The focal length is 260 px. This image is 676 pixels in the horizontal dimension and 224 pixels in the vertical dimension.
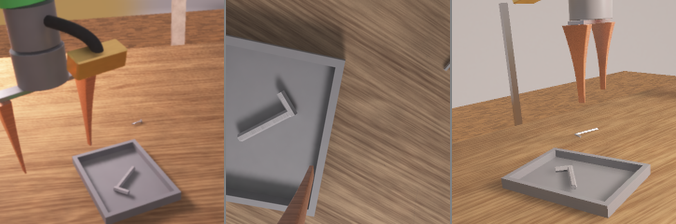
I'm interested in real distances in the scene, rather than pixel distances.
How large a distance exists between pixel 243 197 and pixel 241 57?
14.5 centimetres

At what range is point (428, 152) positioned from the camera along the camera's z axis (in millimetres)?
269

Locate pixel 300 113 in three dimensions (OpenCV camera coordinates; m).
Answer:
(-0.038, 0.001, 0.260)

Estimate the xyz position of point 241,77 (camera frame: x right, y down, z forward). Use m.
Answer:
(-0.094, -0.034, 0.253)

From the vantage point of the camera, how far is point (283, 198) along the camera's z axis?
0.286m

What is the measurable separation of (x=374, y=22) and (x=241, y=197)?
223 millimetres

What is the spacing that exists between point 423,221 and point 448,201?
3.7 cm

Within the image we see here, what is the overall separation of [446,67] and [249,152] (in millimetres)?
217

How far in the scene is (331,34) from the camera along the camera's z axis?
0.241 meters

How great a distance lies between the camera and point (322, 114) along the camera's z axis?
0.260 m

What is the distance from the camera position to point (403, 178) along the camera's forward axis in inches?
10.96

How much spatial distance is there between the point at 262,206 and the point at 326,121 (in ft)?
0.390

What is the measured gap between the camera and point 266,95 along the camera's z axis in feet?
0.842

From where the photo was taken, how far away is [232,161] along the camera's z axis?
10.94 inches

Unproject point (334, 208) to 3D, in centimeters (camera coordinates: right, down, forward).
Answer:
(-0.4, 11.0, 29.2)

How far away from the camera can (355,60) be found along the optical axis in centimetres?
24.6

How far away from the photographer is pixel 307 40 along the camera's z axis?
244 mm
